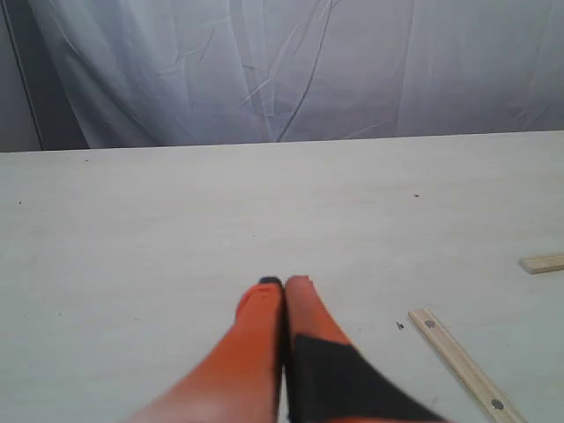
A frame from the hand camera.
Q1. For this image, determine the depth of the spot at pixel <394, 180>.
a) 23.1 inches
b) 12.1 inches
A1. a

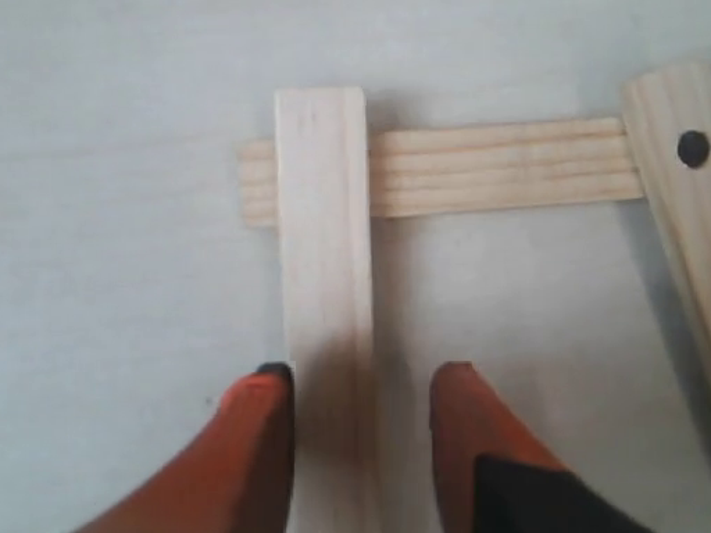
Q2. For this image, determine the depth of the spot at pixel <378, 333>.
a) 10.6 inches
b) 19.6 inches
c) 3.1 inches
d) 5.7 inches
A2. d

